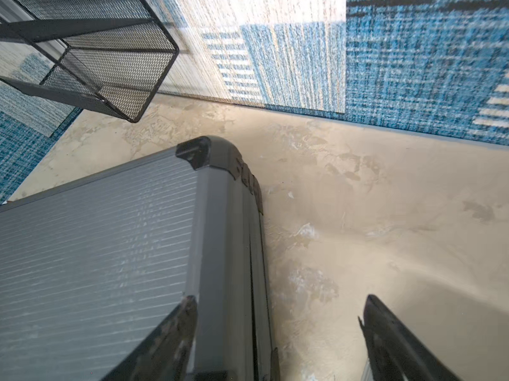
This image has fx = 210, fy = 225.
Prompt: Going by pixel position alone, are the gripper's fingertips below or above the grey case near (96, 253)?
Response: Below

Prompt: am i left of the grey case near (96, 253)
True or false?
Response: False

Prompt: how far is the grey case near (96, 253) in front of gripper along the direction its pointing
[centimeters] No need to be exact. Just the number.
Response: 8

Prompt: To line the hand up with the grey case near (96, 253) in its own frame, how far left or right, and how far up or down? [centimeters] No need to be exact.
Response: left 16; down 4

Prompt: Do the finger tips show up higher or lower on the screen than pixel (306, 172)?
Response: Lower

